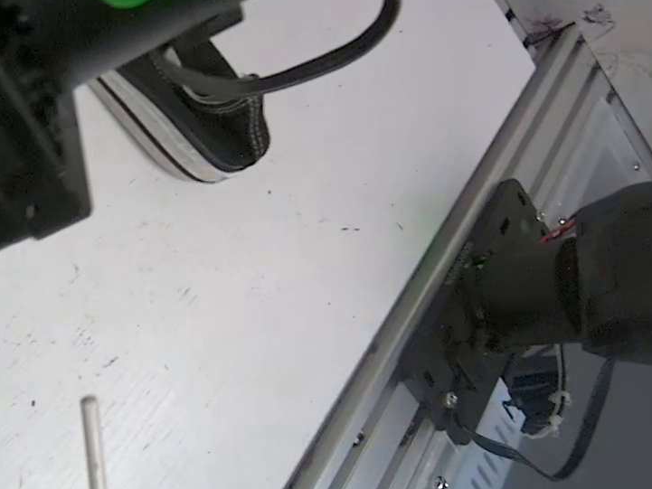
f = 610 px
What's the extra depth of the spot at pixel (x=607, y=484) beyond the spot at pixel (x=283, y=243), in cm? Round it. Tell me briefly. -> 19 cm, approximately.
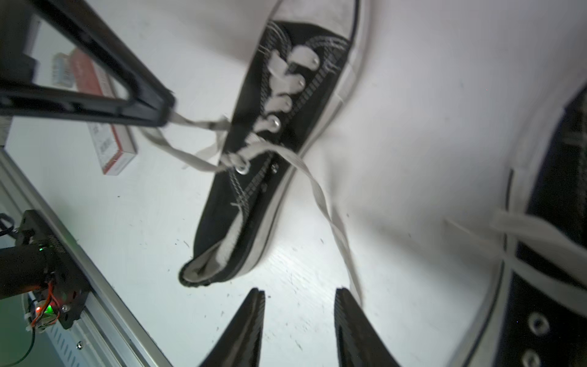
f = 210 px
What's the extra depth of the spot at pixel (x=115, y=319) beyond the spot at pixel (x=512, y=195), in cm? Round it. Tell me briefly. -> 15 cm, approximately.
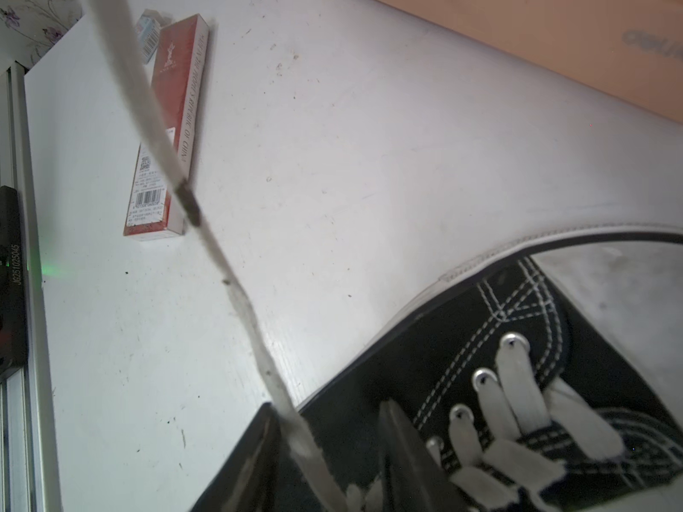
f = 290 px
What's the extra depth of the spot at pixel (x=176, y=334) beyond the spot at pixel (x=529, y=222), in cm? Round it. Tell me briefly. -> 5 cm, approximately.
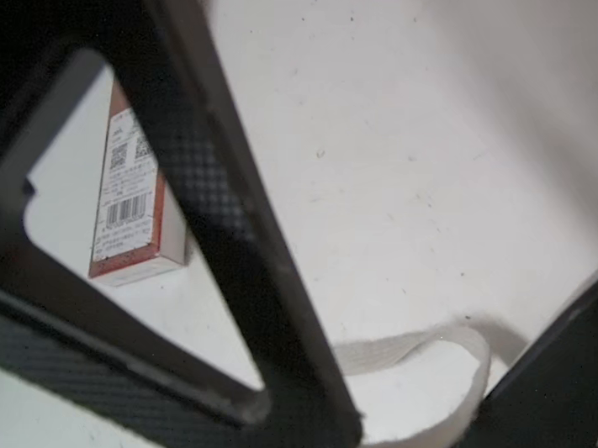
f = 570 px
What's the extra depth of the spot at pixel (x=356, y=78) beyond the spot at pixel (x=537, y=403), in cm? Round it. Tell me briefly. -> 11 cm, approximately.
